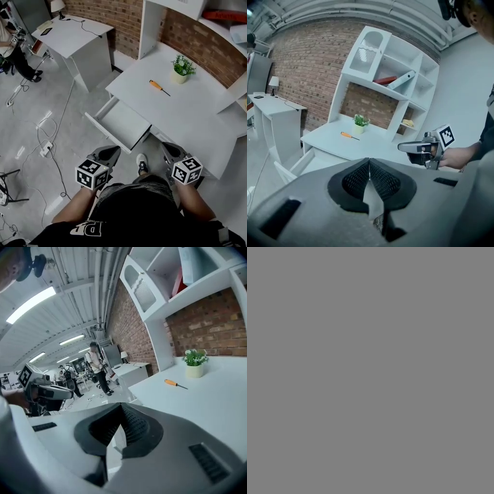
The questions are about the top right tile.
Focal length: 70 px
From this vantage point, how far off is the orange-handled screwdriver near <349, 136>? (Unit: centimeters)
59.6
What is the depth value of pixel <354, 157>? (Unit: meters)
0.410
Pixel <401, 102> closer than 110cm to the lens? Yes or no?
Yes
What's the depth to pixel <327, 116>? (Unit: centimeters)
97.0
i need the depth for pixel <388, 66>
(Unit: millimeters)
711
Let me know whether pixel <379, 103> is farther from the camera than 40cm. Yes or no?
Yes
